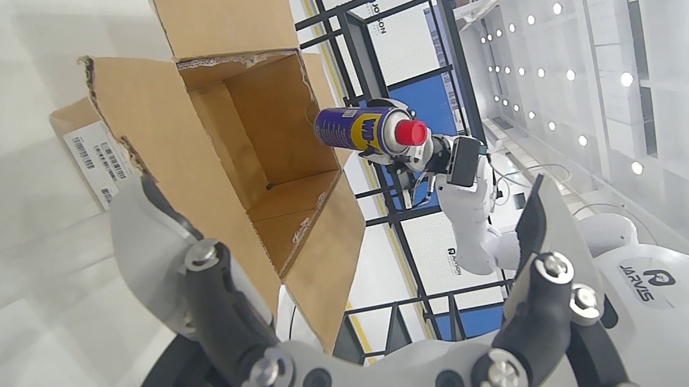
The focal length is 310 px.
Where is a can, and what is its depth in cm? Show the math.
Pixel: (379, 129)
Edge pixels: (367, 149), (373, 107)
Size in pixels = √((373 − 367)² + (149 − 107)²) = 42 px
Actual size ≈ 5.8 cm
Depth = focal length × actual size ÷ size in pixels = 310 × 5.8 ÷ 42 = 42.8 cm
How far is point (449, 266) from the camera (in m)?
3.65
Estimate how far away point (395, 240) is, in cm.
358.8
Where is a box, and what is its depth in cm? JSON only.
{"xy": [219, 122], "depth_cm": 51.7}
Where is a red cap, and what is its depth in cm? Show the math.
Pixel: (407, 131)
Edge pixels: (394, 132), (426, 132)
Size in pixels = 426 − 394 = 32 px
Actual size ≈ 4.1 cm
Depth = focal length × actual size ÷ size in pixels = 310 × 4.1 ÷ 32 = 39.7 cm
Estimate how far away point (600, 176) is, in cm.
522.5
